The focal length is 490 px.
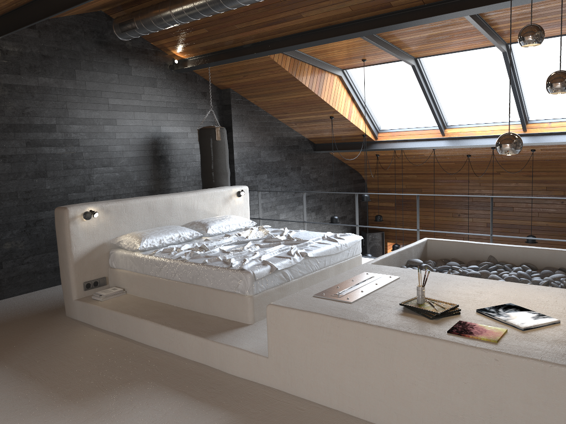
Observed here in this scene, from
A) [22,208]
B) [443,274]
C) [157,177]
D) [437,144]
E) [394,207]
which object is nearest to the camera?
[443,274]

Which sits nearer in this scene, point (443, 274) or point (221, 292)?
point (443, 274)

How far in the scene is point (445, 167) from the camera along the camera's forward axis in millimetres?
10084

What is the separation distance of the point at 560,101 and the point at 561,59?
0.82 meters

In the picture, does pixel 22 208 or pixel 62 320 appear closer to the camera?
pixel 62 320

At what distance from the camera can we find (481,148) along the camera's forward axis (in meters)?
8.72

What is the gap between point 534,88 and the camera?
23.8 ft

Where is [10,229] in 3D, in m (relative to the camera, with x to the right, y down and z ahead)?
(-3.15, 0.21, 5.66)

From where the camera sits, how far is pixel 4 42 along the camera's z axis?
5526 mm

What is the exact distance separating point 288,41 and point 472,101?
11.4 ft

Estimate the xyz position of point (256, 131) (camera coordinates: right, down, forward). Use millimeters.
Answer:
(-479, -1418, 8756)

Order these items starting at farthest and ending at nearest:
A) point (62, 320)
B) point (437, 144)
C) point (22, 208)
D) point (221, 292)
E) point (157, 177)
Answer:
point (437, 144) → point (157, 177) → point (22, 208) → point (62, 320) → point (221, 292)

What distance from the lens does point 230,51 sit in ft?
22.6

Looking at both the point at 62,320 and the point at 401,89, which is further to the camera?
the point at 401,89

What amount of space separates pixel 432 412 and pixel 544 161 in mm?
7560

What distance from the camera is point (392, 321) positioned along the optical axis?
9.13ft

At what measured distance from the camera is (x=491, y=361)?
2338 mm

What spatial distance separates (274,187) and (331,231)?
2246mm

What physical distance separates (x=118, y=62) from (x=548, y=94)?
622cm

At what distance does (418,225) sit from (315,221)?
397 centimetres

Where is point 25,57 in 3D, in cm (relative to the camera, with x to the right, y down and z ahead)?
(-300, -179, 572)

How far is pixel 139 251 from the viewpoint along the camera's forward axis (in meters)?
4.88

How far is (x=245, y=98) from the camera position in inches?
335
